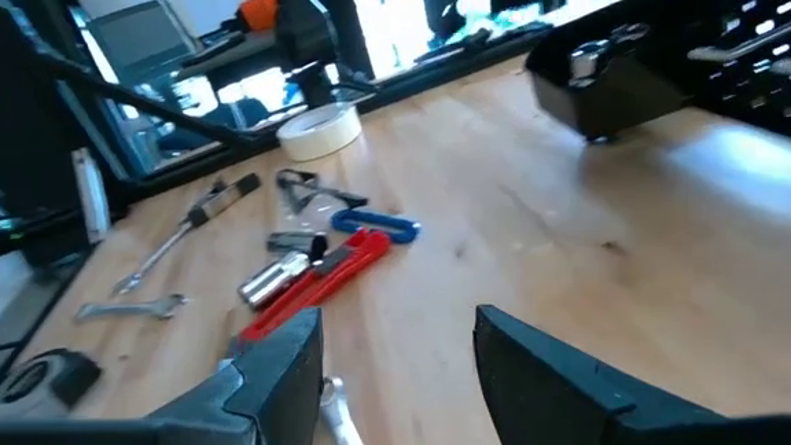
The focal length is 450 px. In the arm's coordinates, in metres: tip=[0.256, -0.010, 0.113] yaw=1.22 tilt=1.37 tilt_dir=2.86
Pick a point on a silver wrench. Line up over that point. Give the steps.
Silver wrench: at (334, 400)
Where the gripper would land: below the image
Offset right in the image ~ -0.069 m
Offset up in the image ~ 0.091 m
Image right, in the arm's axes = (cos(yaw), sin(yaw)) = (cos(1.22), sin(1.22)) = (0.344, 0.939)
Image up, in the arm's axes = (-sin(yaw), cos(yaw)) = (-0.939, 0.344)
Move = offset right * image right + offset up * image up = -0.069 * (0.344, 0.939) + 0.091 * (-0.939, 0.344) = (-0.109, -0.033) m
New position = tip + move = (0.256, -0.010) + (-0.109, -0.033) = (0.147, -0.043) m
Length of the move = sqrt((-0.109)**2 + (-0.033)**2) = 0.114 m
Already lined up (within 0.02 m)? 0.114 >= 0.02, so no
